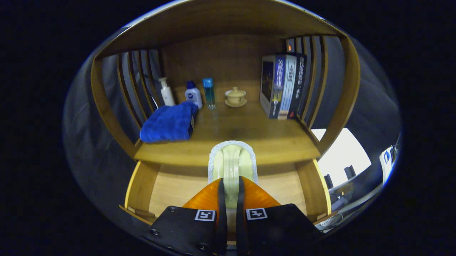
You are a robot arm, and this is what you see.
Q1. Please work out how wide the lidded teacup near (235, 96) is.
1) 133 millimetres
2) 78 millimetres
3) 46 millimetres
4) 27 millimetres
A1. 2)

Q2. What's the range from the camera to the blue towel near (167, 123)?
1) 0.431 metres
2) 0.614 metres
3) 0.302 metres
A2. 3)

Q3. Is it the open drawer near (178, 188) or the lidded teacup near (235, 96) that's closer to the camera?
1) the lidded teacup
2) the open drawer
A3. 2)

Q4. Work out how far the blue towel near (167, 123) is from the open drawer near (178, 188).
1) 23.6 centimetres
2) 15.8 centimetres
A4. 1)

